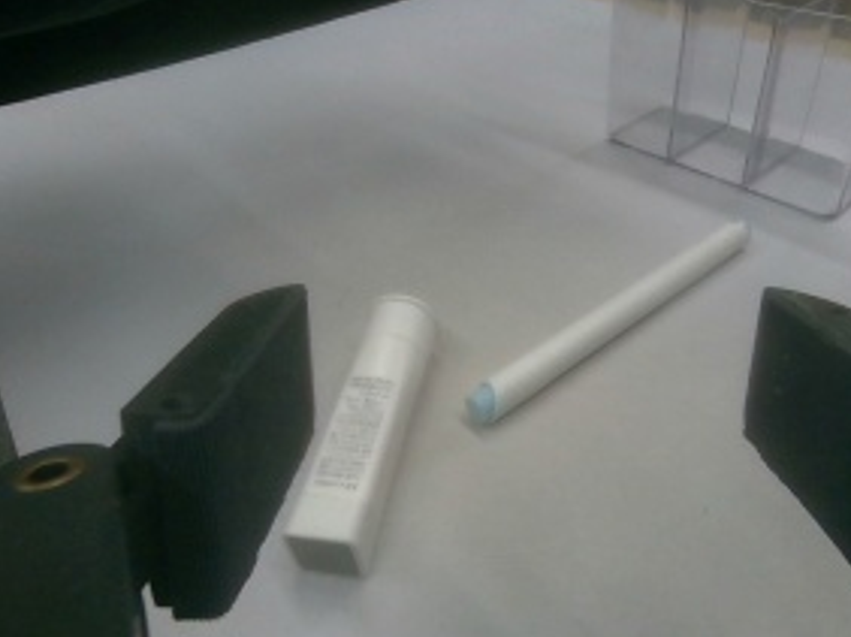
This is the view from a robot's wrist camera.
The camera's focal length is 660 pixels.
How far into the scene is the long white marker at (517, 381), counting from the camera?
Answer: 0.212 meters
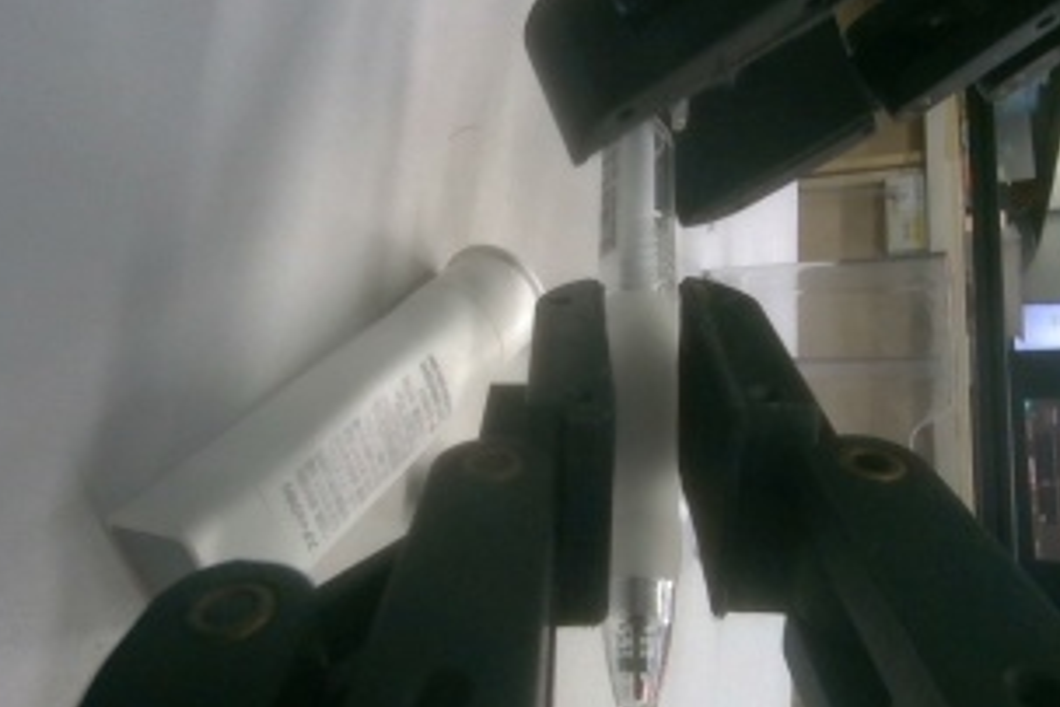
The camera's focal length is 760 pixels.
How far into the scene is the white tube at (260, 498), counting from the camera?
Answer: 0.107 meters
